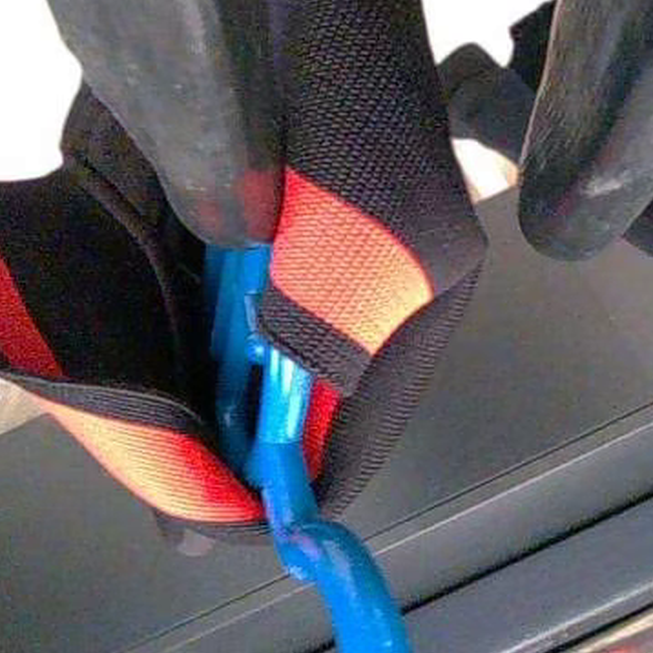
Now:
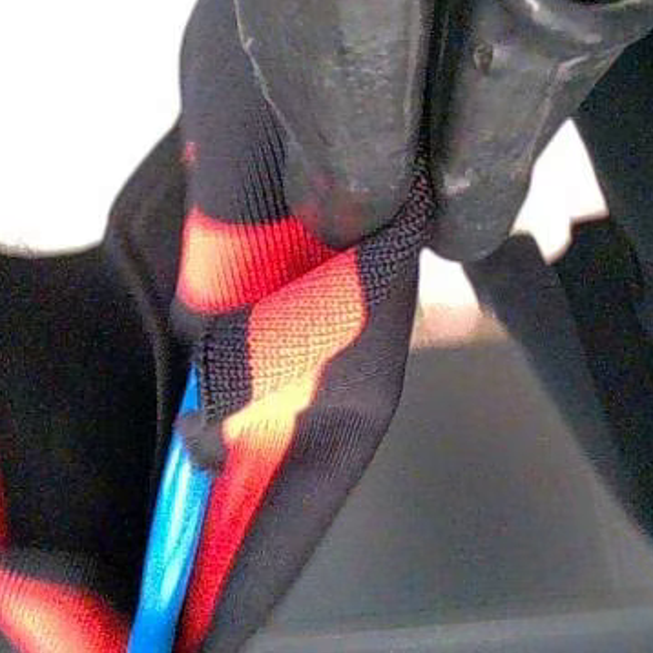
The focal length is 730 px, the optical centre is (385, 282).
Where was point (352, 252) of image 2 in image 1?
moved
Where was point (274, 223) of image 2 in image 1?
moved
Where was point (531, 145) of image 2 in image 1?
on the gripper
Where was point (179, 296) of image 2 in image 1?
moved
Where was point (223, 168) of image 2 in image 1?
moved
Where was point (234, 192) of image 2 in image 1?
moved
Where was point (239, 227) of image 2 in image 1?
moved
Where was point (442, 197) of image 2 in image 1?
on the gripper
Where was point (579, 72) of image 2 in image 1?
on the gripper
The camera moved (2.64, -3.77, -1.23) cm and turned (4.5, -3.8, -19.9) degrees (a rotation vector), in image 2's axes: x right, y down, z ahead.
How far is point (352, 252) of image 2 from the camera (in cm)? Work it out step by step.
In image 1: it moved, so can't triangulate
Estimated depth ≈ 8.2 cm
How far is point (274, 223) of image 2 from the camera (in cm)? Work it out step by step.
In image 1: it moved, so can't triangulate
Estimated depth ≈ 8.7 cm
